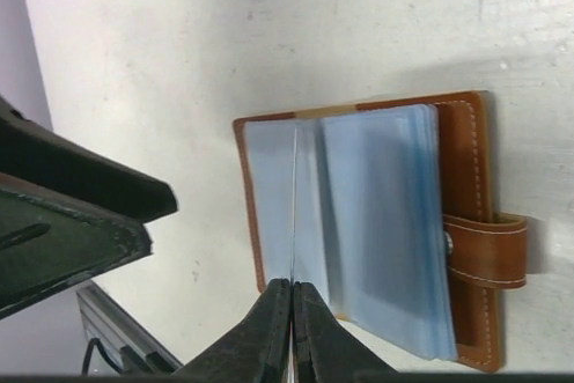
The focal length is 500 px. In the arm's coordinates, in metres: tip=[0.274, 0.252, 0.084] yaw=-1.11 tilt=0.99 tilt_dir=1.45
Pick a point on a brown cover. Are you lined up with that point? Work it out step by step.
Brown cover: pixel (486, 260)
Where the gripper would land, going straight down: (417, 240)
Gap right in the image ~ 0.026 m
Gap up in the image ~ 0.001 m
Image right, in the arm's axes = (cos(yaw), sin(yaw)) = (cos(-1.11), sin(-1.11)) = (0.445, -0.896)
Image up, in the arm's axes = (-sin(yaw), cos(yaw)) = (0.896, 0.445)
Move = gap right * image right + gap up * image up = 0.026 * (0.445, -0.896) + 0.001 * (0.896, 0.445) = (0.012, -0.023) m
New position = tip + move = (0.274, 0.252) + (0.012, -0.023) = (0.286, 0.229) m
Length of the move = sqrt(0.012**2 + (-0.023)**2) = 0.026 m
Lined up (within 0.02 m)? 0.026 >= 0.02, so no
